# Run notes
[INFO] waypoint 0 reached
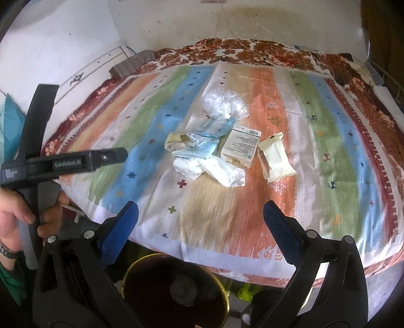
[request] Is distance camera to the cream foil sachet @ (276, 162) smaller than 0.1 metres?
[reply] nope
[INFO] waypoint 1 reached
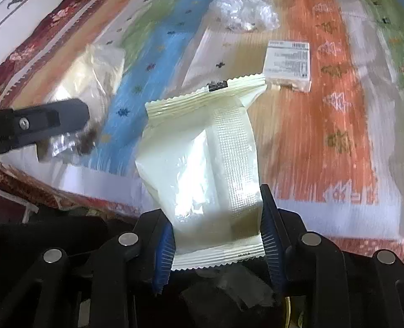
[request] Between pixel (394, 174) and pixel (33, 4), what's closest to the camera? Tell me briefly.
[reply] Pixel (394, 174), by the look of it.
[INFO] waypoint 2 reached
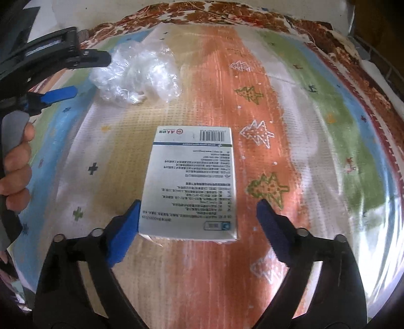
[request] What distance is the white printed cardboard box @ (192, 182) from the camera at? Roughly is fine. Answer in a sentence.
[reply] Its depth is about 0.11 metres.
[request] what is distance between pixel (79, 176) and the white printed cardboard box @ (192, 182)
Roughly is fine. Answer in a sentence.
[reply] I get 0.14 metres.
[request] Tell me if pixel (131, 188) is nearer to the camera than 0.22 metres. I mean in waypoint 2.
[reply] yep
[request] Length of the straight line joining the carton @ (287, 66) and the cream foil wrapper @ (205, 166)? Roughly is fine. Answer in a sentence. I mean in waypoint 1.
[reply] I'd say 0.31 metres.
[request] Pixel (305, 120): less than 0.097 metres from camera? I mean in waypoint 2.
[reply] nope
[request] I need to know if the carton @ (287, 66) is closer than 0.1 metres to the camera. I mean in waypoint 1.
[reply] nope
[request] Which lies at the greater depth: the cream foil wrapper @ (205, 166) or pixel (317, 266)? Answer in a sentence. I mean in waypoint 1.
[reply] It would be the cream foil wrapper @ (205, 166).
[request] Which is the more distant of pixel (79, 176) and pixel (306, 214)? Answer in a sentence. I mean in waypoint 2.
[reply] Pixel (79, 176) is further away.
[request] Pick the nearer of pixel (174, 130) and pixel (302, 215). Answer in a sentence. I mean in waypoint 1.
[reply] I'd say pixel (174, 130).
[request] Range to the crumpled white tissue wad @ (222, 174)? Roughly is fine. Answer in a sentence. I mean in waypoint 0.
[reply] I'd estimate 0.30 metres.
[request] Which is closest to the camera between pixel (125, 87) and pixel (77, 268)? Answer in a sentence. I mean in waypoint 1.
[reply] Pixel (77, 268) is nearer the lens.
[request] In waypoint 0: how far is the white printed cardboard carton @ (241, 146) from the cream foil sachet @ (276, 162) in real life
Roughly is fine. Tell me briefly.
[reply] About 0.09 metres, straight-line.
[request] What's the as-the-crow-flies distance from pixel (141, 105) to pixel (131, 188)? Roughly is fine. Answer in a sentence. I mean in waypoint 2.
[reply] That's roughly 0.11 metres.
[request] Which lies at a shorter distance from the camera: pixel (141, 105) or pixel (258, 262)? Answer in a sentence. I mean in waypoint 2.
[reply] It looks like pixel (258, 262) is nearer.
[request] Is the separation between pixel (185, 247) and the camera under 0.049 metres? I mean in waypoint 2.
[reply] nope
